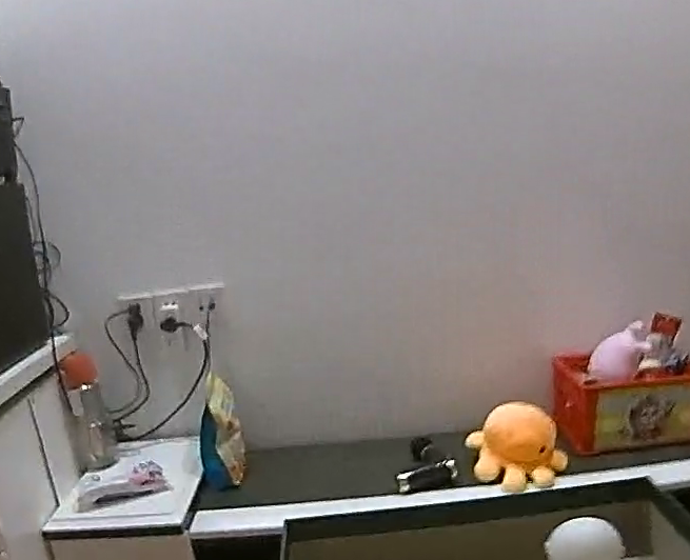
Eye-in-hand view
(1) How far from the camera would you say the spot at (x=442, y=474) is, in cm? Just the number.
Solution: 119.3
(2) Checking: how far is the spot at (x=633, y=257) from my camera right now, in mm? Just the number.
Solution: 1437
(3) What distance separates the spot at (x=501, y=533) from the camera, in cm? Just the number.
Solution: 43.5
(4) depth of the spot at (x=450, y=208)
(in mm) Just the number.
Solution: 1413
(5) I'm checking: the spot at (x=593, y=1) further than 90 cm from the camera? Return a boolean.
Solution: true
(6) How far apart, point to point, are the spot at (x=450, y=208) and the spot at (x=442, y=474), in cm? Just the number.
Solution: 57.3
